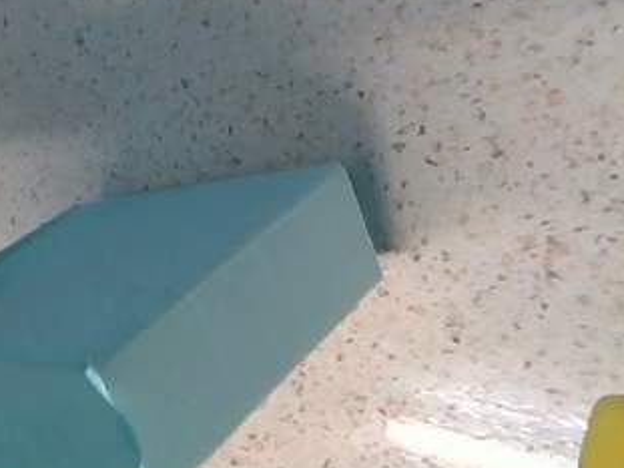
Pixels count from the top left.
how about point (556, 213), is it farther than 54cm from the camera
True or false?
false

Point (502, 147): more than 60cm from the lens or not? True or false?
false

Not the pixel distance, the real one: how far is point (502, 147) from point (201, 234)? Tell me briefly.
Straight line: 9.0cm.

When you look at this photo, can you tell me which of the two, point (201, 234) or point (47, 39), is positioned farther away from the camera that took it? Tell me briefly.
Looks like point (47, 39).

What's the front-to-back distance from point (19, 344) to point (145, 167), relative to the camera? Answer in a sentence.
It's 13.0cm farther away.

